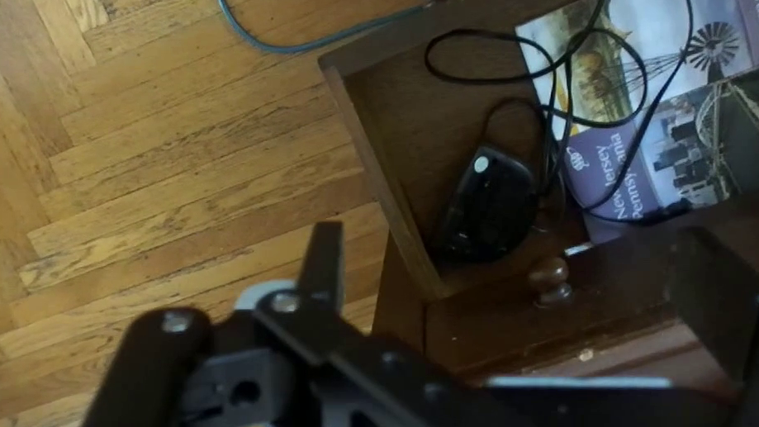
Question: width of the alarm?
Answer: Approx. 67 mm

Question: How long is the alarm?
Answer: Approx. 96 mm

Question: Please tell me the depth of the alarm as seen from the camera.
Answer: Approx. 476 mm

